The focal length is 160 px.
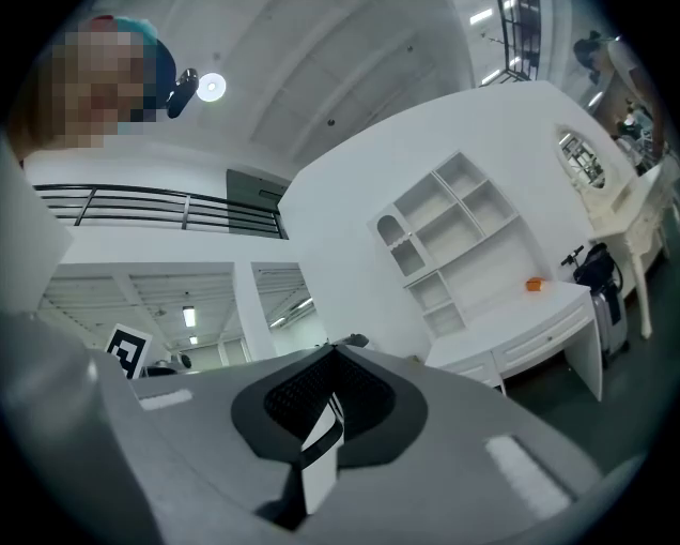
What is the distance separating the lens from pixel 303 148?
360.4 cm

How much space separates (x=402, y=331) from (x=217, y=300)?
314.3cm

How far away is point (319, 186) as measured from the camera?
2.009 metres

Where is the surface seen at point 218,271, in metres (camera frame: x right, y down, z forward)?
(-1.458, -0.009, 1.675)

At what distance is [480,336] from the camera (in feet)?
2.371

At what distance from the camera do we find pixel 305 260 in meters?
2.234

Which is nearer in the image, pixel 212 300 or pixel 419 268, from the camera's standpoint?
pixel 419 268

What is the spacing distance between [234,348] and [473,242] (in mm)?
7825

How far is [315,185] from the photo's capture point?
2.047m

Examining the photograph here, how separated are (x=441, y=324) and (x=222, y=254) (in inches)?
91.90

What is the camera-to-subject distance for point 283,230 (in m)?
2.676

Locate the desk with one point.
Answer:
[523,319]

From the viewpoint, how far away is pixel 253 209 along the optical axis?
2507 millimetres

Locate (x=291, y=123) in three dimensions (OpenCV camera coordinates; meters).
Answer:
(-1.168, -3.575, 2.959)

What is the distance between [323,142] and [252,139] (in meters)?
1.822

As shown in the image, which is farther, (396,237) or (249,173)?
(249,173)

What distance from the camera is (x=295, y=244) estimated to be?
236.6 cm

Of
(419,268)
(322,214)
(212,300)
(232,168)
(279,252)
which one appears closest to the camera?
(419,268)
